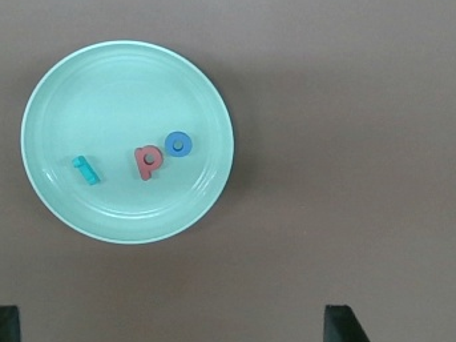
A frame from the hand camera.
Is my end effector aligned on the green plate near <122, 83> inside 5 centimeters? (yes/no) No
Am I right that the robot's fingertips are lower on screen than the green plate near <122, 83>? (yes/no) Yes
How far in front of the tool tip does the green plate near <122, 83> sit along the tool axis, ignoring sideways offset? Approximately 13.1 inches
